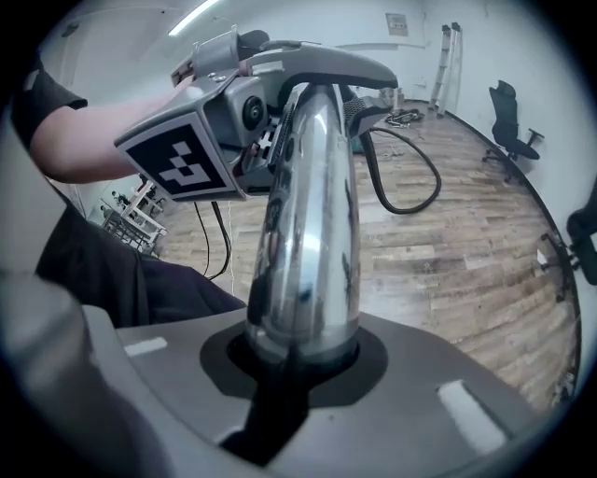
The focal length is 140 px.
Prompt: How far does point x=383, y=126 lie from the point of view of this shot? In m, please. Just the number.
Response: 1.6

Prompt: how far away is point x=219, y=249 from the camera in this shot
In m, please. Just the number.
Response: 1.3

Prompt: Estimate how far from the lens point x=413, y=234 is. In m, please. Just the number.
Response: 0.8

Prompt: Tell me if point x=211, y=250 is farther away than point x=188, y=231. Yes or no?
Response: No

Prompt: Say the depth of point x=194, y=216. In m, please. Just the number.
Response: 1.8

Prompt: Camera-to-point x=407, y=214 range? In m, please. Just the number.
Response: 0.9

Prompt: In three-dimensional space, how far apart are point x=413, y=234 and point x=188, y=231? In m, please. Just the number.
Response: 2.4

